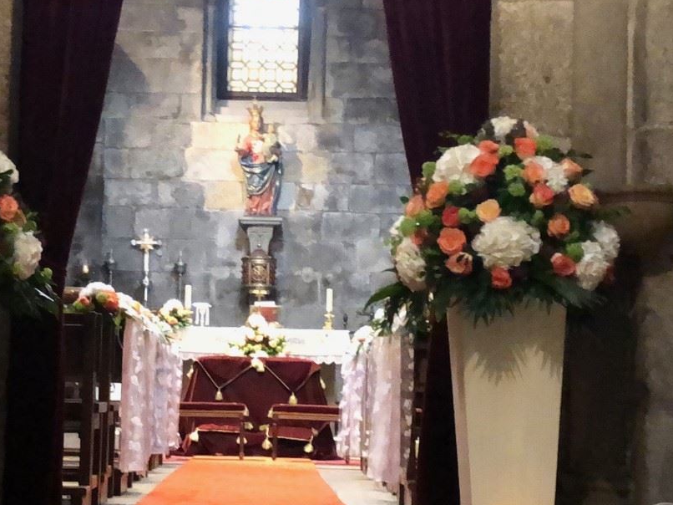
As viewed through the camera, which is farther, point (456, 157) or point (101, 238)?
point (101, 238)

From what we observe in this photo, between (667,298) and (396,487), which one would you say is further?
(396,487)

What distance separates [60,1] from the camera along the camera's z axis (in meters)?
4.59

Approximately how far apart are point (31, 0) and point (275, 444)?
508cm

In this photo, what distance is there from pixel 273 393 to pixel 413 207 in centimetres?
589

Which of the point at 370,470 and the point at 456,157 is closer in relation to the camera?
the point at 456,157

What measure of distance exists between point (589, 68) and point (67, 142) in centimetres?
194

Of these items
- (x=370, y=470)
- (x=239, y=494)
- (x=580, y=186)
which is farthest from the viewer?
(x=370, y=470)

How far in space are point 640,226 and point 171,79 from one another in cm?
916

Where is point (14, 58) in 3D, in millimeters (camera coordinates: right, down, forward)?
(-1220, -734, 4492)

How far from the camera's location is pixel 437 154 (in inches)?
179

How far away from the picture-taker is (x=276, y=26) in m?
13.1

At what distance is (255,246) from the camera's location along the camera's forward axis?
12233 millimetres

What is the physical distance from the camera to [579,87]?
4389 mm

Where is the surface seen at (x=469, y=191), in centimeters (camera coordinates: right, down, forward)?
(40, -19, 367)

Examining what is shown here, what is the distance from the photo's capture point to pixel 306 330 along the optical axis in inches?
422

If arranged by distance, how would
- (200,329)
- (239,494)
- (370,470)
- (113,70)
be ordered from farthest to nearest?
(113,70) > (200,329) > (370,470) > (239,494)

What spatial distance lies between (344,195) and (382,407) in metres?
5.89

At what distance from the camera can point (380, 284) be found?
39.5ft

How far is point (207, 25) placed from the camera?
501 inches

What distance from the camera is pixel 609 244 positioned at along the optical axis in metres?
3.71

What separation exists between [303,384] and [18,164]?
207 inches

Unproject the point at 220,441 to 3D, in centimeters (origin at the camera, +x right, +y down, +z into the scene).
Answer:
(-93, 153, 963)
